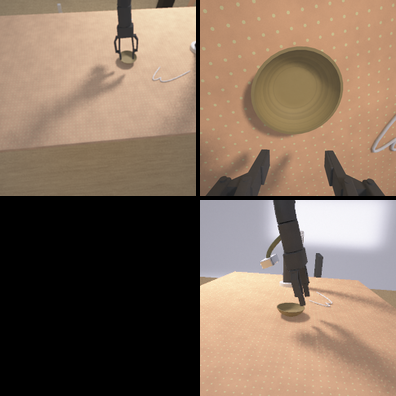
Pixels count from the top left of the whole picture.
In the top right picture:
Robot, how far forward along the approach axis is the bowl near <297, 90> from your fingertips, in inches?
1.7 in.
